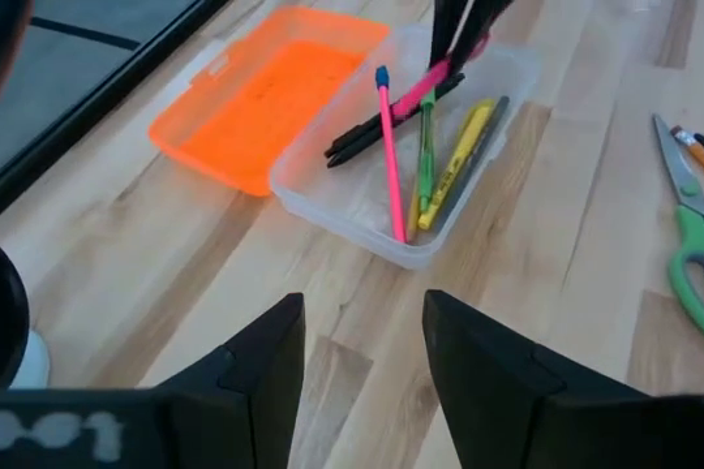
- How far must I push the gripper forward so the fingertips line up with the yellow marker @ (479, 115), in centimetres?
= 26.0
- Does aligning the hand with the yellow marker @ (479, 115) involve moving right? Return a boolean.
= true
- what sideways move puts the gripper in line with the orange pencil @ (685, 137), in centimetres? Use signs: + is right.
= +25.5
